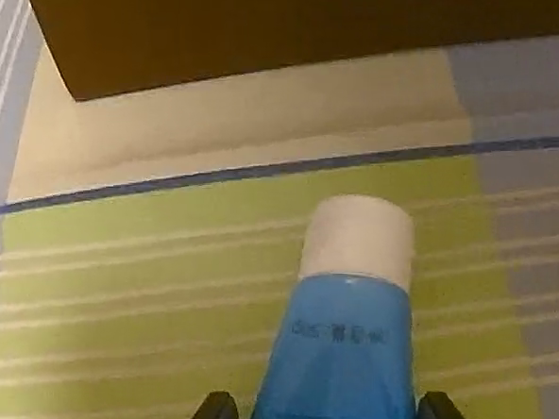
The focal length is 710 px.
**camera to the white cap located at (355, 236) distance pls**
Around 158 mm.

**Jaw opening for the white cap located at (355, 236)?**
Around 25 mm.

